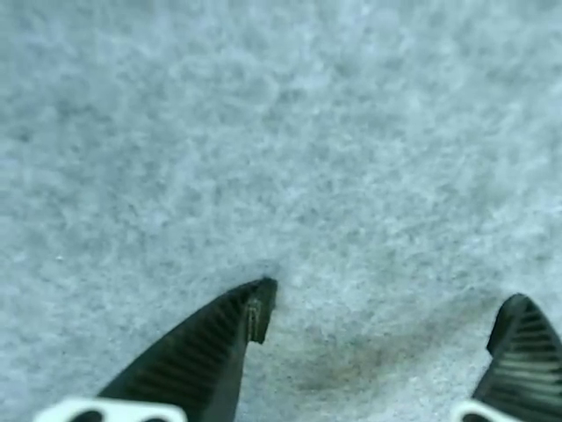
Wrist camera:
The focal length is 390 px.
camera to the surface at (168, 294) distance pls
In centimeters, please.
That's 10.8 cm.

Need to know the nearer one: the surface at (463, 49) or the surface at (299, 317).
The surface at (463, 49) is nearer the lens.

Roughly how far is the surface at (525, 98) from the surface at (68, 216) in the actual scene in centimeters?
Roughly 9.9 cm in a straight line.

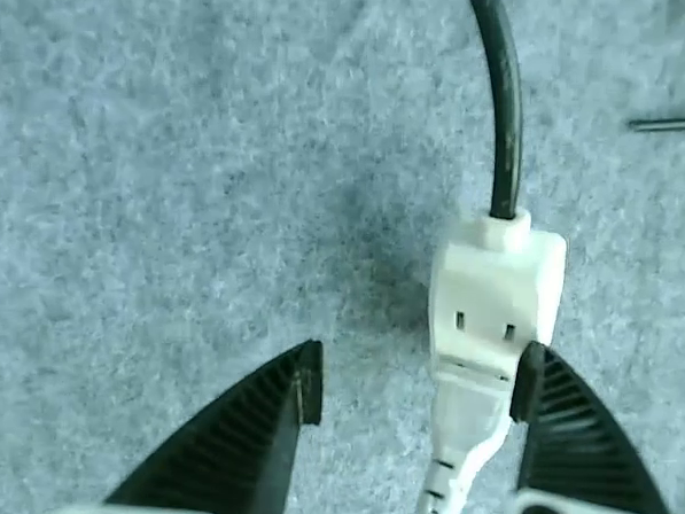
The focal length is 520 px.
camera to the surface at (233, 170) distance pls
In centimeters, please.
That's 13.7 cm.

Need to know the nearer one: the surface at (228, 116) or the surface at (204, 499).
The surface at (204, 499) is nearer the lens.

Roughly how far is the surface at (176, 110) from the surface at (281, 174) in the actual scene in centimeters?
Roughly 3.0 cm in a straight line.

